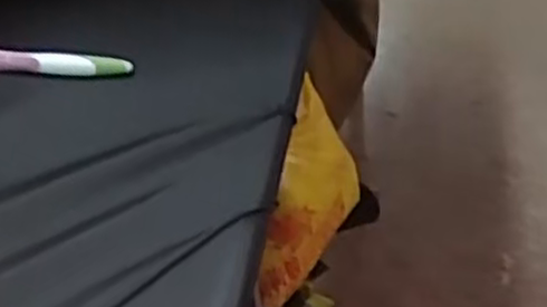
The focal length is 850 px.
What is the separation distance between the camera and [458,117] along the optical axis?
161.2 centimetres

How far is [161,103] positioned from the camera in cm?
55.2

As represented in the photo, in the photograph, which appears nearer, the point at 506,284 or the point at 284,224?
the point at 284,224

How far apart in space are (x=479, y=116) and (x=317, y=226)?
0.859 meters

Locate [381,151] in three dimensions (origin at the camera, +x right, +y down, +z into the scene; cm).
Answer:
(19.9, -0.4, 157.6)

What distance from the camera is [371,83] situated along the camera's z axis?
1601mm

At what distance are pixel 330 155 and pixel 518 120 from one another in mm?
911

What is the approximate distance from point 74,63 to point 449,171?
43.48 inches

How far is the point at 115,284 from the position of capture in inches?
16.75

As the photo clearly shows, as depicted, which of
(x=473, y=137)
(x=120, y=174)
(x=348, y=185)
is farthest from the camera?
(x=473, y=137)

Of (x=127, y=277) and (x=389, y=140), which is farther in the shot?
(x=389, y=140)

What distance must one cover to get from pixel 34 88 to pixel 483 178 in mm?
1110

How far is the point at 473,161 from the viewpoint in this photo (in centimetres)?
153.6

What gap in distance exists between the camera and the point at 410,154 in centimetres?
156.2

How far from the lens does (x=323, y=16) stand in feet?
3.544

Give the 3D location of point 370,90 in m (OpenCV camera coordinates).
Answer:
(0.181, -0.117, 1.602)

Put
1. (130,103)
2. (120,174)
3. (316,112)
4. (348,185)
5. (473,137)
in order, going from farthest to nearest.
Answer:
(473,137), (348,185), (316,112), (130,103), (120,174)

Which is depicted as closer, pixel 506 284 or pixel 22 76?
pixel 22 76

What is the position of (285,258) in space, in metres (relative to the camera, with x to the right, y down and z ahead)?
(0.012, 0.104, 0.836)

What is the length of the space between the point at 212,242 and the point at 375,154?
1165 mm

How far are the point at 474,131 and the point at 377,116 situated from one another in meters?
0.185

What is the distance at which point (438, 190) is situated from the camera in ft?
5.159

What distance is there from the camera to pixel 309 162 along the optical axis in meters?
0.781
